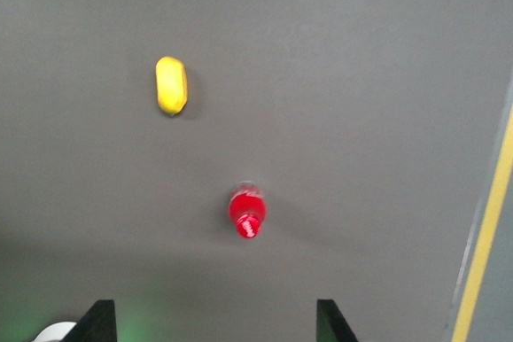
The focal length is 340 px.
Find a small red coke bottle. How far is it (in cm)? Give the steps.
Location: (248, 211)
Opposite edges: (229, 209), (265, 209)
Span in the image = 265 − 229 = 36 px
True span ≈ 4.8 cm
Depth = focal length × true span ÷ span in the image = 340 × 4.8 ÷ 36 = 45.3 cm
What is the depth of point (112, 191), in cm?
57.7
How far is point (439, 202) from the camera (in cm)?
57.5
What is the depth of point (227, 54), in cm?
53.7
